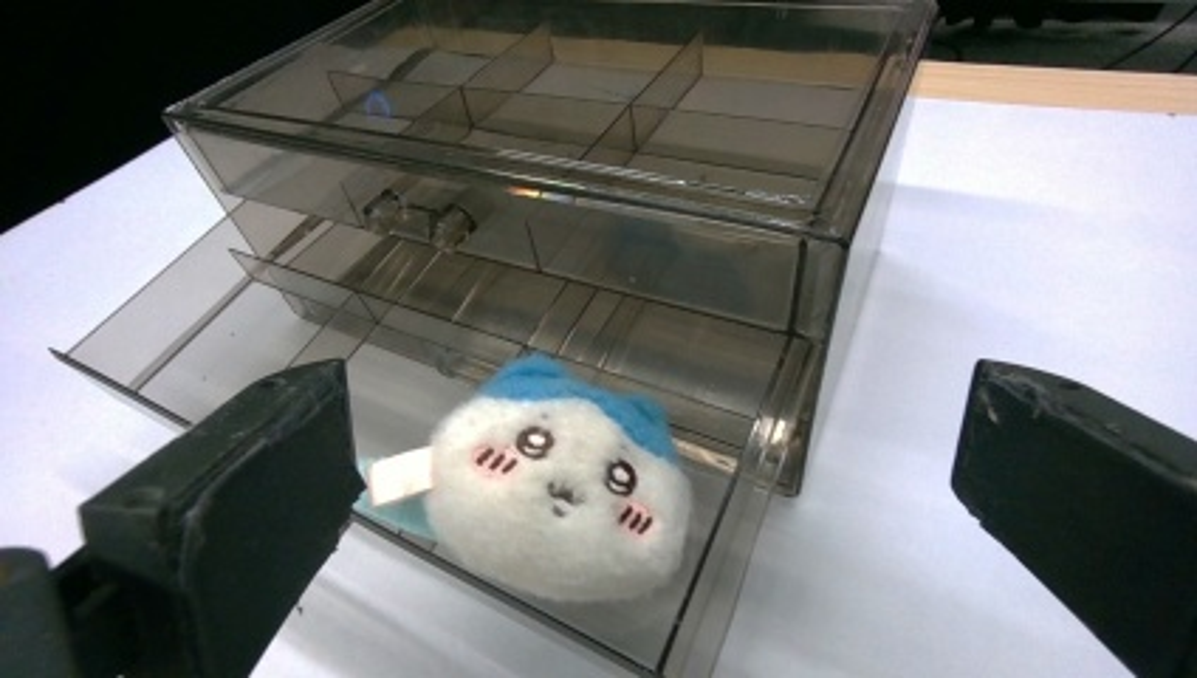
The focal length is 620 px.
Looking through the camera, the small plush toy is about 0.132 metres away.
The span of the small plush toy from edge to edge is 0.061 metres.
